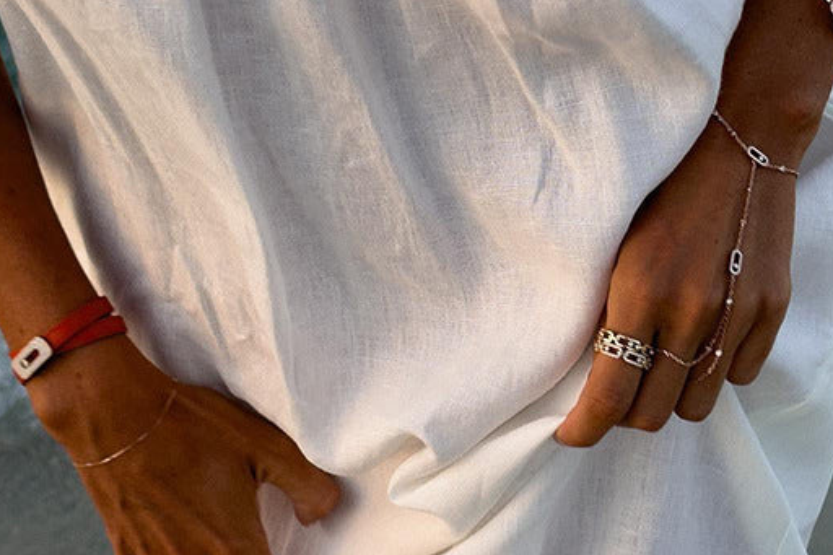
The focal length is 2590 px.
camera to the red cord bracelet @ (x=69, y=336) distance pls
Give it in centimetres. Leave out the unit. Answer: 116.5
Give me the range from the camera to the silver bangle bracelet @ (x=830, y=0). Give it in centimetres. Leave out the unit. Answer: 115.0
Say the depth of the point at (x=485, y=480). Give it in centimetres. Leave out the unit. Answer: 114.5
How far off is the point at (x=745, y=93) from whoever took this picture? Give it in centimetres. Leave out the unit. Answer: 113.1
